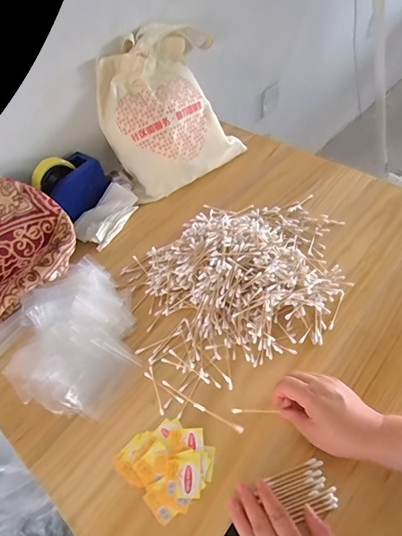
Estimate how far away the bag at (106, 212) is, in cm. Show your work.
Endpoints: (130, 190), (82, 242)
Physical size ≈ 14.0 cm
Size in the image = √((130 − 82)² + (242 − 190)²) = 71 px
Focal length ≈ 370 px
Depth = focal length × physical size ÷ size in the image = 370 × 14.0 ÷ 71 = 73.0 cm
